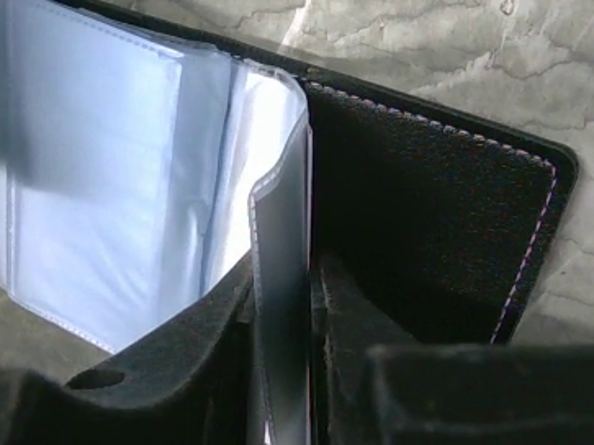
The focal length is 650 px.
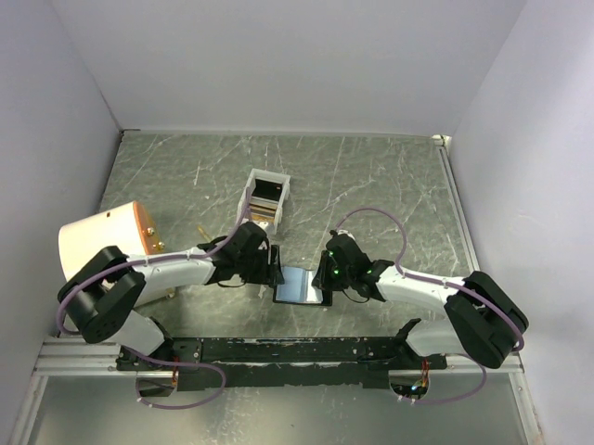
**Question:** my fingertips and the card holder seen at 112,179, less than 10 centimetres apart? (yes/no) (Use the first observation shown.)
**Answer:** Yes

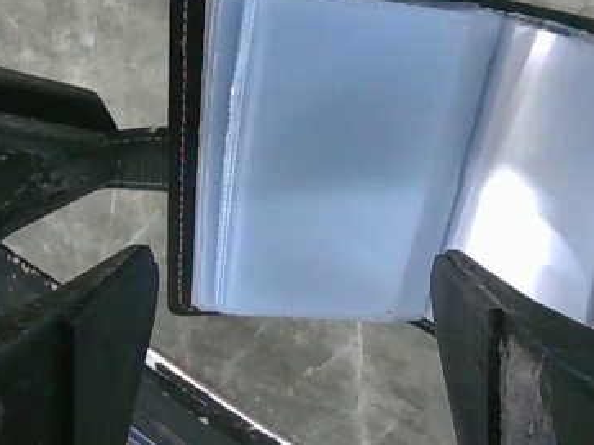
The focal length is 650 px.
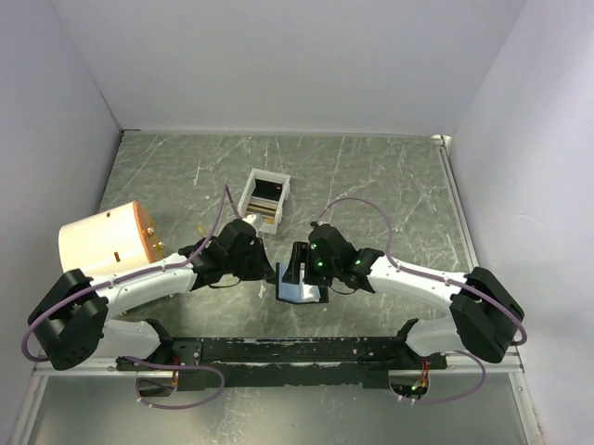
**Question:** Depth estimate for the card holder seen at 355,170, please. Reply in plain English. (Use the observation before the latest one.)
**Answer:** About 16.8 centimetres.

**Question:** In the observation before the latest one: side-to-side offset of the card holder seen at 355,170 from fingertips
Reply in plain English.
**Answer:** 1.3 centimetres right, approximately.

